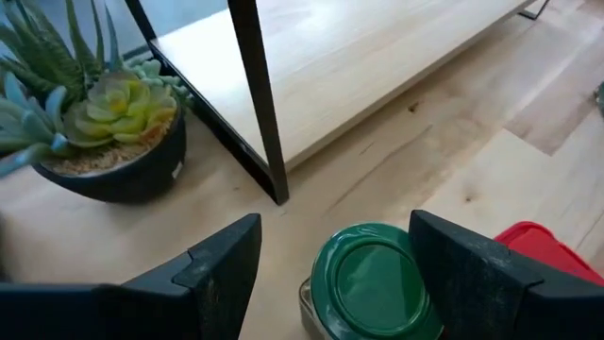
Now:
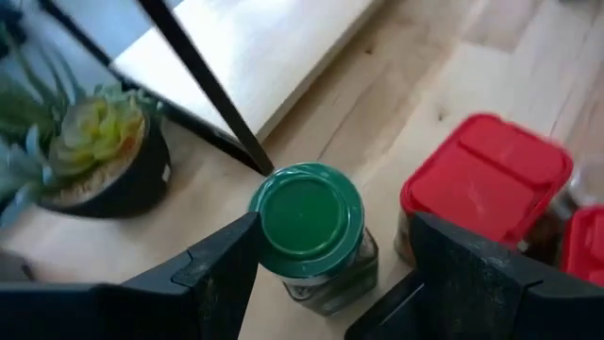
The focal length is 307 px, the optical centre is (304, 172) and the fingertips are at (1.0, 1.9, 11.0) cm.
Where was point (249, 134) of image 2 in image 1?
[280, 161]
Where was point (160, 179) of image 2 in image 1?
[170, 175]
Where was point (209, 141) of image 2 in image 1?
[228, 148]
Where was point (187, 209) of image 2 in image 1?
[188, 211]
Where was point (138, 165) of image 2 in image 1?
[153, 156]
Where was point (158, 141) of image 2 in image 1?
[180, 135]
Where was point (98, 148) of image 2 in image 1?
[120, 128]
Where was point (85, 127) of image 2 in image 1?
[113, 102]
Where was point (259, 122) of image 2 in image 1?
[292, 151]
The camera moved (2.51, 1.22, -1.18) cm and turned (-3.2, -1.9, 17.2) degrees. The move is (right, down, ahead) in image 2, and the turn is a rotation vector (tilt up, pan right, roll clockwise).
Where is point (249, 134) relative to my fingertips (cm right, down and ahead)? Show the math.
Match in image 1: (280, 161)
Lens distortion: small
Without the rotation = (280, 161) rotated by (3.2, 1.9, -17.2) degrees = (285, 150)
Shift in x = 285 - 249 = 36 px
Pixels from centre = 285 - 304 = -19 px
Depth = (focal length · move right - pixels from centre · move ahead) / shift = (307 · 2.51 - (-19) · (-1.18)) / 36 = (770.57 - 22.42) / 36 = 748.15 / 36 = 20.8 cm
Right of the camera = (x - centre x) · depth / focal length = (249 - 304) · 20.8 / 307 = -3.7 cm
Down from the camera = (y - centre y) · depth / focal length = (134 - 172) · 20.8 / 307 = -2.6 cm
Offset = (right, down, depth) - fingertips = (-3.7, -2.6, 20.8) - (1.0, 1.9, 11.0) = (-4.7, -4.5, 9.8) cm
Between the fingers? no
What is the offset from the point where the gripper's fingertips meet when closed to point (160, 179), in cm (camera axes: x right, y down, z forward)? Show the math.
Match in image 1: (170, 175)
Lens distortion: small
Without the rotation = (170, 175) rotated by (3.2, 1.9, -17.2) degrees = (186, 196)
Shift in x = 186 - 160 = 26 px
Pixels from centre = 186 - 304 = -118 px
Depth = (focal length · move right - pixels from centre · move ahead) / shift = (307 · 2.51 - (-118) · (-1.18)) / 26 = (770.57 - 139.24) / 26 = 631.33 / 26 = 24.3 cm
Right of the camera = (x - centre x) · depth / focal length = (160 - 304) · 24.3 / 307 = -11.4 cm
Down from the camera = (y - centre y) · depth / focal length = (179 - 172) · 24.3 / 307 = 0.6 cm
Offset = (right, down, depth) - fingertips = (-11.4, 0.6, 24.3) - (1.0, 1.9, 11.0) = (-12.4, -1.3, 13.3) cm
Between the fingers? no
